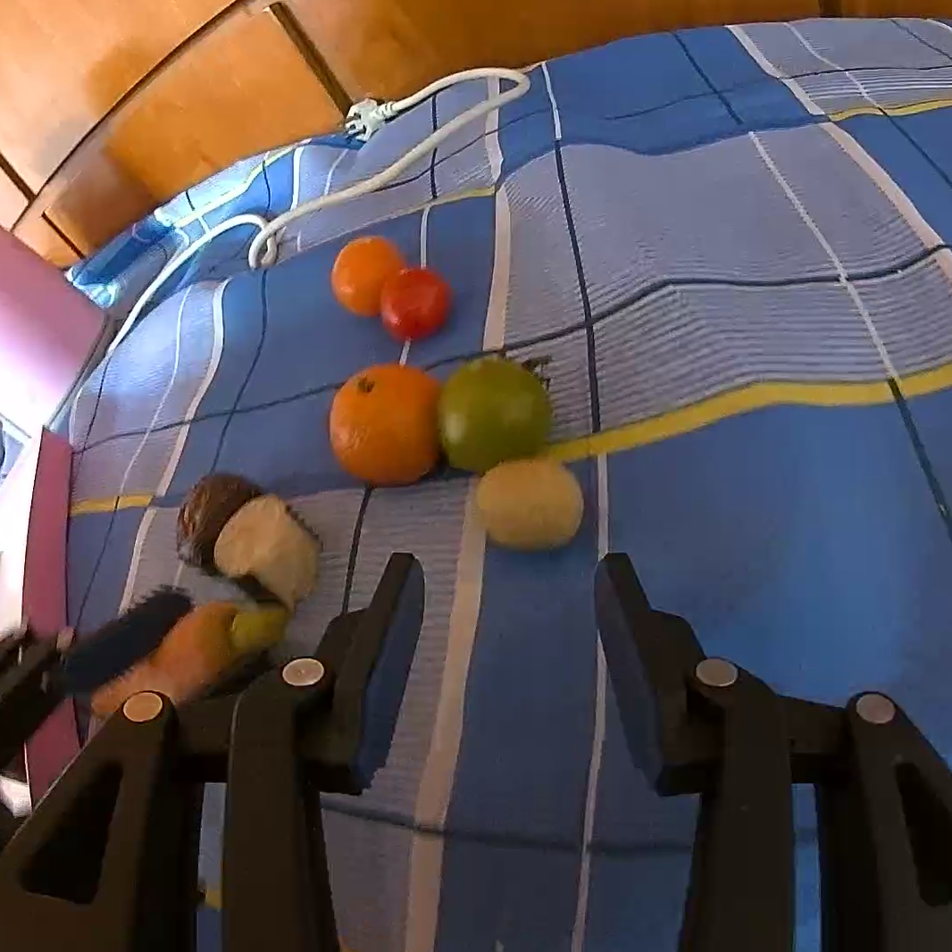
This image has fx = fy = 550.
Looking at this photo, what's the depth of the carrot? Tell me briefly.
127 millimetres.
Before I do anything, I need to know how wide the lemon is. Tell me briefly.
Somewhere near 28 millimetres.
how far away is the carrot at x=190, y=651 from the lemon at x=530, y=504
Tell me briefly.
Around 106 millimetres.
Find the depth of the lemon. Tell me briefly.
Approximately 136 millimetres.
